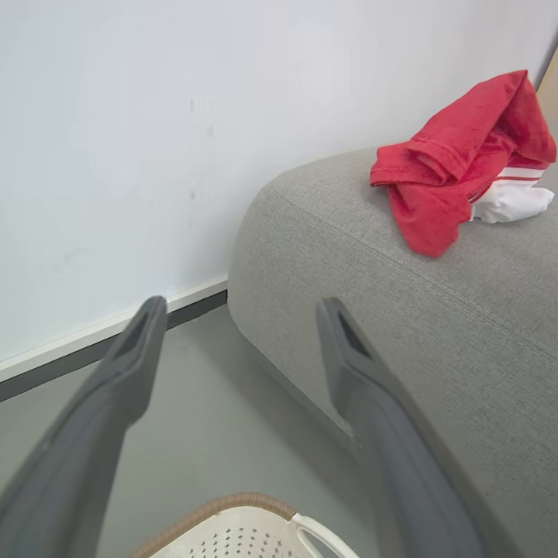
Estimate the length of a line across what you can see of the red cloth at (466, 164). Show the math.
True size ≈ 16.6 cm
Opposite edges: (393, 213), (541, 115)
Size in pixels = √((541 - 393)² + (213 - 115)²) = 178 px
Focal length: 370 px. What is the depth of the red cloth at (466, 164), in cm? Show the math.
Depth = focal length · true size / size in pixels = 370 · 16.6 / 178 = 34.5 cm
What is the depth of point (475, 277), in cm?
33.2
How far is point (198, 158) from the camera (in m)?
0.542
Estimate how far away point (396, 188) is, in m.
0.393
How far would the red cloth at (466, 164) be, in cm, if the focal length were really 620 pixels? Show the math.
Depth = focal length · true size / size in pixels = 620 · 16.6 / 178 = 57.8 cm
